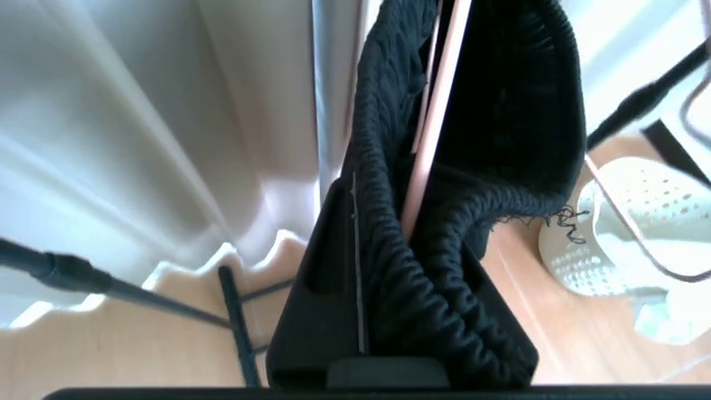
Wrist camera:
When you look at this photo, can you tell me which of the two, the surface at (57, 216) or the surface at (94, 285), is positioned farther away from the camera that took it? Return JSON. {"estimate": "surface at (57, 216)"}
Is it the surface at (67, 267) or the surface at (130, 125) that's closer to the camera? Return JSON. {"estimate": "surface at (67, 267)"}
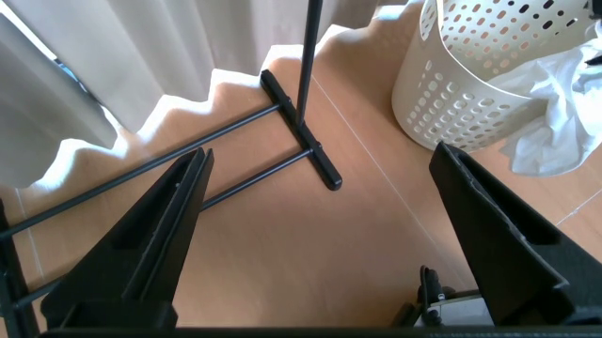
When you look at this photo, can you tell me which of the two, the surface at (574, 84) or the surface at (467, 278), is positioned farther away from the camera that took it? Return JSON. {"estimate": "surface at (467, 278)"}
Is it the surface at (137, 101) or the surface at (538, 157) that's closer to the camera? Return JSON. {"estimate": "surface at (538, 157)"}
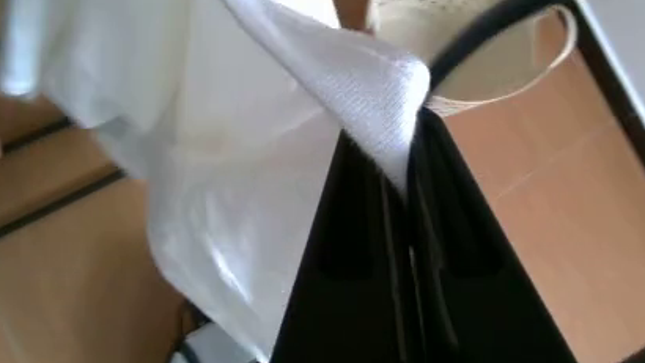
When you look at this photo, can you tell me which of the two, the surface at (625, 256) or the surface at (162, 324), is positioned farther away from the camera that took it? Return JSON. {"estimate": "surface at (625, 256)"}
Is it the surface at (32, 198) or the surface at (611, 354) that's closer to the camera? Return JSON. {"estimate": "surface at (32, 198)"}
